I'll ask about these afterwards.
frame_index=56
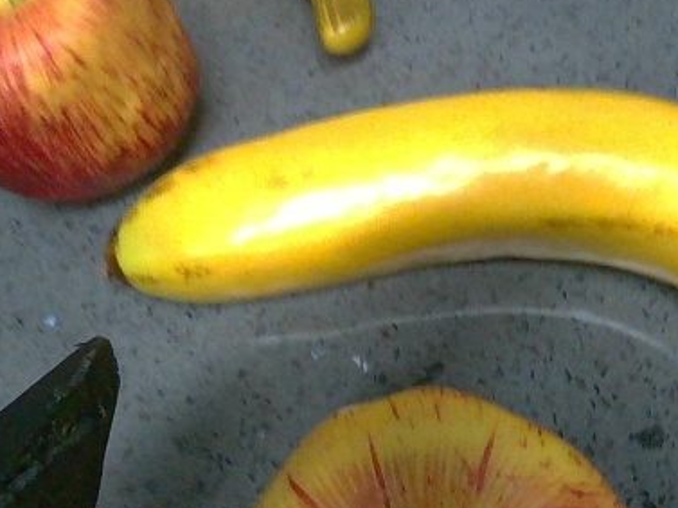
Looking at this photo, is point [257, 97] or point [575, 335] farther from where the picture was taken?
point [257, 97]

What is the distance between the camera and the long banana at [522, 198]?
15.7 centimeters

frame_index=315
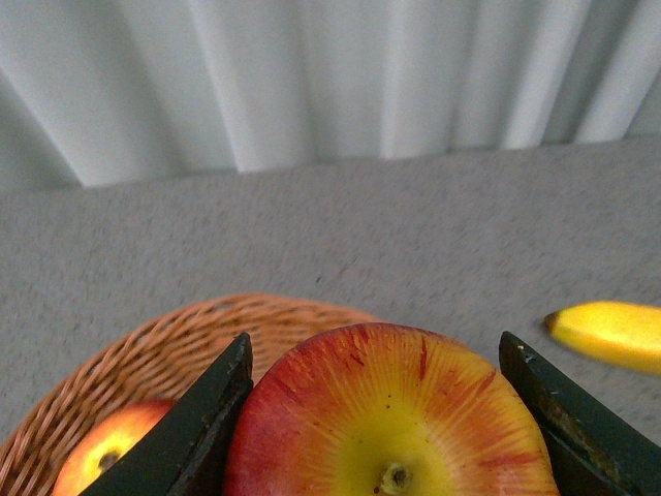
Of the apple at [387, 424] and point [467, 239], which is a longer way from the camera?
point [467, 239]

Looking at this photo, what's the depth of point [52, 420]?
18.3 centimeters

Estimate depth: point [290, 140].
38.1 centimeters

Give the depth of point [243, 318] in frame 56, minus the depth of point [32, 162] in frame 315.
-22.7 centimeters

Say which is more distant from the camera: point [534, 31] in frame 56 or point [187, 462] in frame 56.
point [534, 31] in frame 56

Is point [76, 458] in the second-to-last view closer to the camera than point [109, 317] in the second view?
yes

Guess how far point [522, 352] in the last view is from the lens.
8.8 centimeters

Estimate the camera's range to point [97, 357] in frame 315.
20.0 centimeters

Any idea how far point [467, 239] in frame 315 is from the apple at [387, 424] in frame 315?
27.0 centimeters

